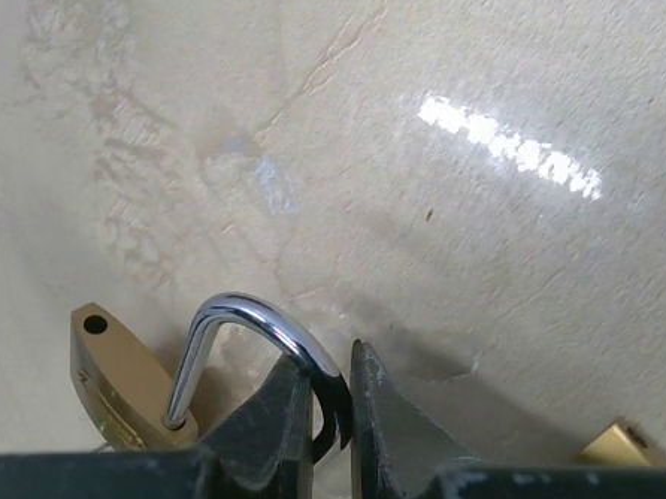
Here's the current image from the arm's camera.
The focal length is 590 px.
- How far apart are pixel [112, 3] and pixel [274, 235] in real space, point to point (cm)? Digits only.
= 13.7
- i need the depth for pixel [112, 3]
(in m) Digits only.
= 0.252
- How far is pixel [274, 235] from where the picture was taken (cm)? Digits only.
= 19.1
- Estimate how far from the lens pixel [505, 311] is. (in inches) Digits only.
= 5.7
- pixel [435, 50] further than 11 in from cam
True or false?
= False.
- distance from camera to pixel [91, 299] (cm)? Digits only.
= 25.0
